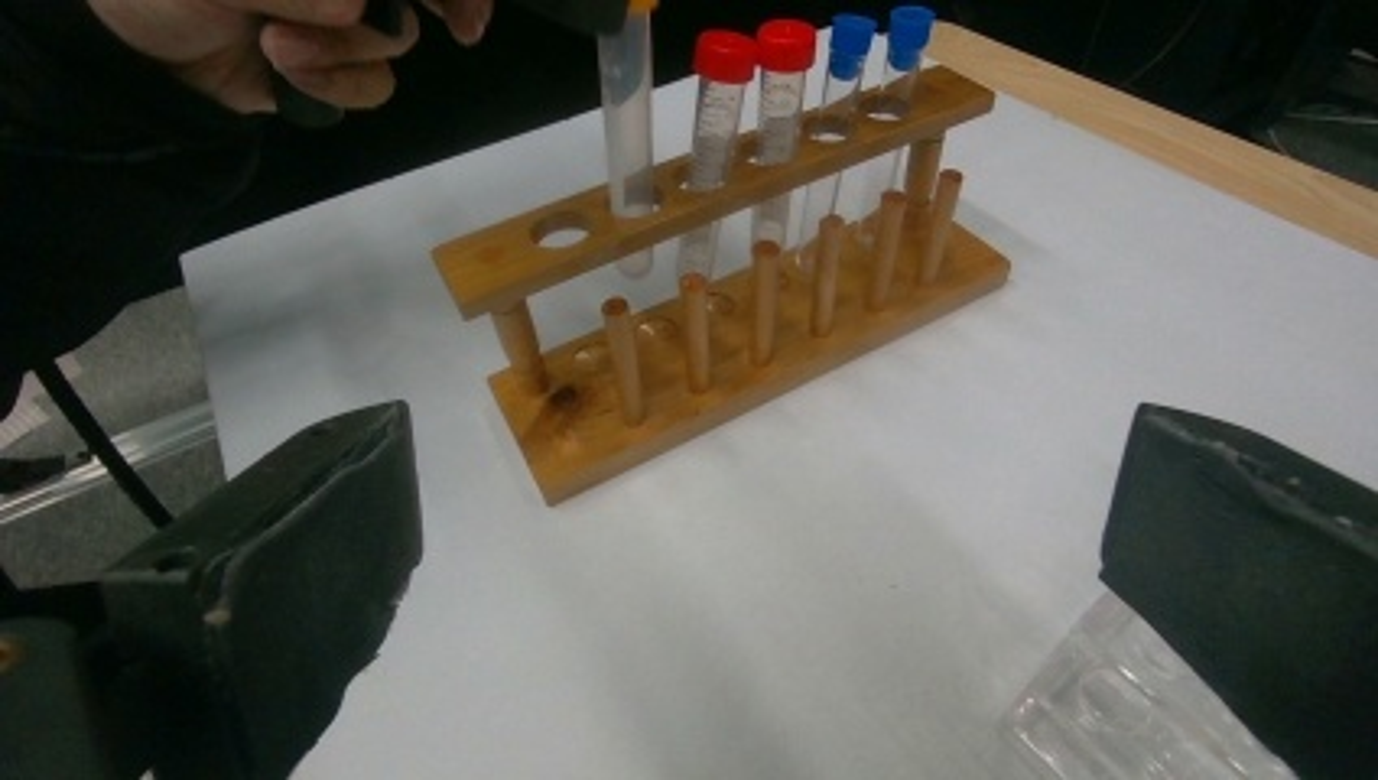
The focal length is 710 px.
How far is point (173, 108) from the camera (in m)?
0.254
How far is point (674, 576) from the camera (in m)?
0.253
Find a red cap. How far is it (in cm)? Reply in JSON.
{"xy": [726, 53], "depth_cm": 23.0}
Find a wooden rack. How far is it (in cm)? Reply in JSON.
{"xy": [609, 398], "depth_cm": 29.2}
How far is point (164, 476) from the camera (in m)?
1.130
